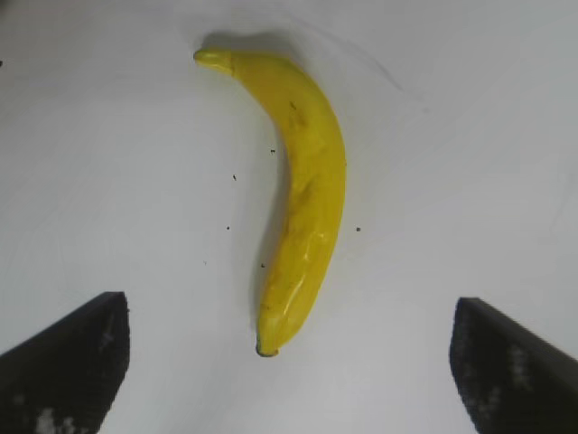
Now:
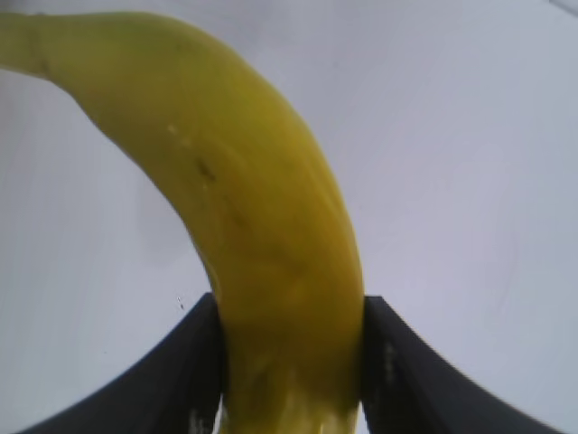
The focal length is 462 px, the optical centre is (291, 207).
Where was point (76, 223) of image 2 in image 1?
[122, 63]
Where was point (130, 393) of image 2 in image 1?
on the gripper
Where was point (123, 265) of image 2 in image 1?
[166, 114]
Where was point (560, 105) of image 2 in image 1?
out of view
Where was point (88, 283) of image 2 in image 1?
[128, 129]
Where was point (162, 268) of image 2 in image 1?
[206, 124]
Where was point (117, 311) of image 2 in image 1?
[156, 163]
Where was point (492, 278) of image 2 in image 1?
[545, 174]
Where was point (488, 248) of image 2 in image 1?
[544, 142]
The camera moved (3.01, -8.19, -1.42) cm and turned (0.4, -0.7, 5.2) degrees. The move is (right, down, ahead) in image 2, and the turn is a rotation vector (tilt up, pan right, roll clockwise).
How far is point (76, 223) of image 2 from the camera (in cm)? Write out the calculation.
In image 1: (122, 63)
Lens distortion: small
With the camera's turn undone = (122, 63) rotated by (-0.4, 0.7, -5.2) degrees = (117, 83)
Disparity in y = 83 - 223 = -140 px
Pixels from centre = 83 - 207 = -124 px
Depth = (focal length * move down - pixels from centre * move ahead) / disparity = (462 * (-8.19) - (-124) * (-1.42)) / (-140) = (-3783.78 - 176.08) / (-140) = -3959.86 / (-140) = 28.3 cm
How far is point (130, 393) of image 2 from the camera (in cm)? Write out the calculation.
In image 1: it moves with the camera, so can't triangulate
Depth: about 7.4 cm
